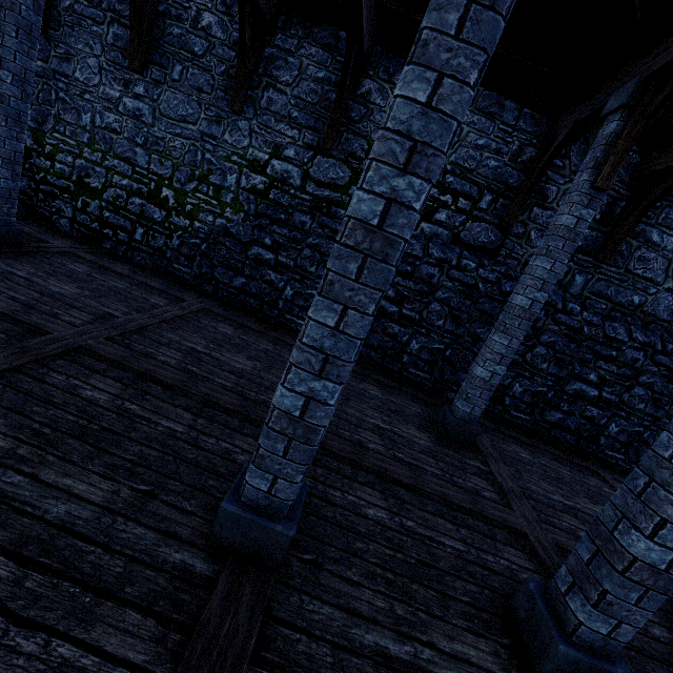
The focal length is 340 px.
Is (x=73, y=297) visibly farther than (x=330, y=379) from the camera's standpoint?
Yes

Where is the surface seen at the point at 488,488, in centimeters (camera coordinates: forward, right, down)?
(457, 206, 206)

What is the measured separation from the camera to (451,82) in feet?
5.33

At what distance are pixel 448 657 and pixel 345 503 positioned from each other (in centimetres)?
131

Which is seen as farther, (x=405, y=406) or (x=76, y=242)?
(x=76, y=242)

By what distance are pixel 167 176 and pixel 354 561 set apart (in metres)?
8.31

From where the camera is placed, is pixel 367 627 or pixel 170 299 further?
pixel 170 299

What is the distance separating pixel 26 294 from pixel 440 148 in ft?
18.5

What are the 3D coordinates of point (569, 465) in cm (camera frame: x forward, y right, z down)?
(659, 456, 252)

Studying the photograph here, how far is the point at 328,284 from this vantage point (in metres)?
1.92

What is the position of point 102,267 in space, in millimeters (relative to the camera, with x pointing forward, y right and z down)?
(6855, -4767, -1403)

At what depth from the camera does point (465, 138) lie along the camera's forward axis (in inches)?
268

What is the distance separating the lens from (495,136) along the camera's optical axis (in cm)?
675

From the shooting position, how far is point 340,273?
1891mm

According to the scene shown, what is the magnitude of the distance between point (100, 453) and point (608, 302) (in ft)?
29.5

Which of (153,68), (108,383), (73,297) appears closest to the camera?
(108,383)

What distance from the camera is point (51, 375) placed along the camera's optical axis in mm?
3326

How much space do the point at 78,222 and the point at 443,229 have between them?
8.53 m

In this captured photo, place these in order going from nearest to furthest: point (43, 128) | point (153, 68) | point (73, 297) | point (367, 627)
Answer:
point (367, 627) < point (73, 297) < point (153, 68) < point (43, 128)

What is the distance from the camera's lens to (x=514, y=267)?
717 centimetres

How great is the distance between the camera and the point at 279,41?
6766mm

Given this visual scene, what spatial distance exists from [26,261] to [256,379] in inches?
179

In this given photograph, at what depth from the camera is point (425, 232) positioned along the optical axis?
24.0 feet
